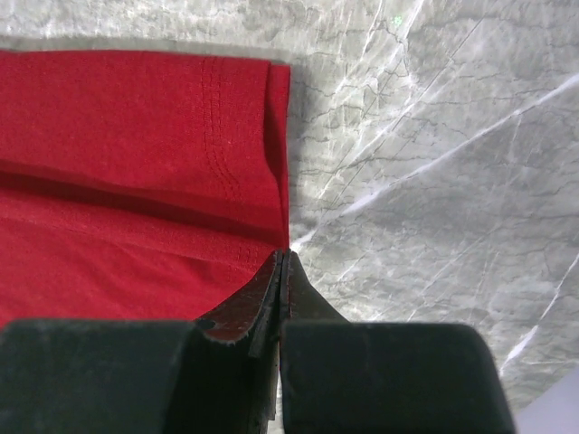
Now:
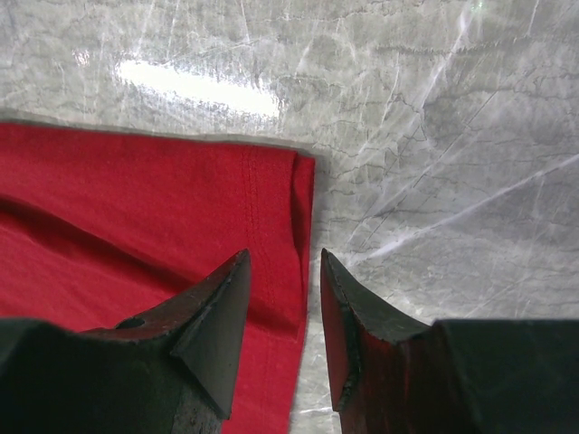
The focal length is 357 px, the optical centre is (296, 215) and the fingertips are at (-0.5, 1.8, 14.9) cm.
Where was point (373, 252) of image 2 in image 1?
[346, 208]
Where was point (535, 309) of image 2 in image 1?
[503, 260]
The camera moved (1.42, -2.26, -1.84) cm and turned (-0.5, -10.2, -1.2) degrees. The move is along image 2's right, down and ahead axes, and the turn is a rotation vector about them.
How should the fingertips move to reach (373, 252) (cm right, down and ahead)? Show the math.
Same point in image 1: (346, 208)
Lens distortion: small
Without the rotation = (346, 208) rotated by (0.5, 10.2, 1.2) degrees = (413, 206)
Shift in y = 206 - 252 = -46 px
Pixels from centre = 206 - 215 = -9 px
Depth = (focal length * move down - pixels from centre * move ahead) / shift = (357 * (-2.26) - (-9) * (-1.84)) / (-46) = (-806.82 - 16.56) / (-46) = -823.38 / (-46) = 17.9 cm
Right of the camera = (x - centre x) * depth / focal length = (373 - 296) * 17.9 / 357 = 3.9 cm
Down from the camera = (y - centre y) * depth / focal length = (252 - 215) * 17.9 / 357 = 1.9 cm
From the fingertips = (right, down, depth) - fingertips = (3.9, 1.9, 17.9) - (-0.5, 1.8, 14.9) = (4.4, 0.1, 3.0) cm
Is that point where the fingertips would close? no
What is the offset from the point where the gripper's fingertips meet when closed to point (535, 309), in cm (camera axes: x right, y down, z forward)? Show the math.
Same point in image 1: (503, 260)
Lens distortion: small
Without the rotation = (503, 260) rotated by (0.5, 10.2, 1.2) degrees = (597, 268)
Shift in x = 597 - 535 = 62 px
Pixels from centre = 597 - 296 = 301 px
Depth = (focal length * move right - pixels from centre * move ahead) / shift = (357 * 1.42 - 301 * (-1.84)) / 62 = (506.94 - (-553.84)) / 62 = 1060.78 / 62 = 17.1 cm
Right of the camera ~ 11.6 cm
Down from the camera ~ 4.6 cm
From the fingertips = (right, down, depth) - fingertips = (11.6, 4.6, 17.1) - (-0.5, 1.8, 14.9) = (12.1, 2.8, 2.2) cm
Is that point where the fingertips would close? no
